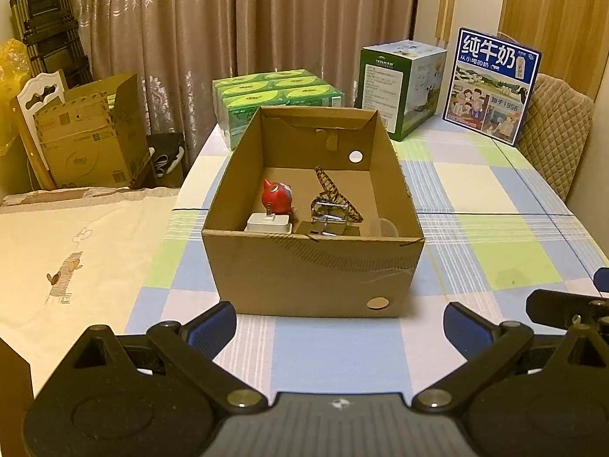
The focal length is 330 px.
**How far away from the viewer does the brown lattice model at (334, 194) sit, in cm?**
~55.8cm

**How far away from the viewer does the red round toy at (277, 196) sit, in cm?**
~45.1cm

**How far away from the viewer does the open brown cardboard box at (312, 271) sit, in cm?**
~31.7cm

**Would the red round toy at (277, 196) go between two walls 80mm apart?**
yes

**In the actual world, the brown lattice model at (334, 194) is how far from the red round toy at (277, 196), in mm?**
~133mm

